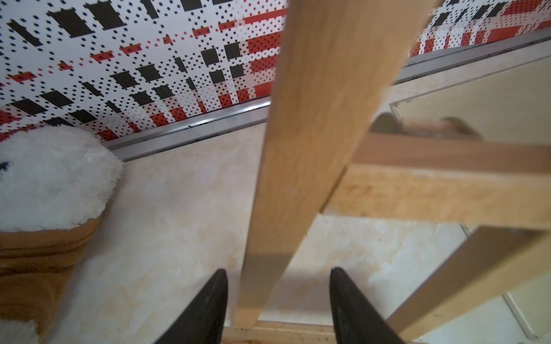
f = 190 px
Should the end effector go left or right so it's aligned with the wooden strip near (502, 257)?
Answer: right
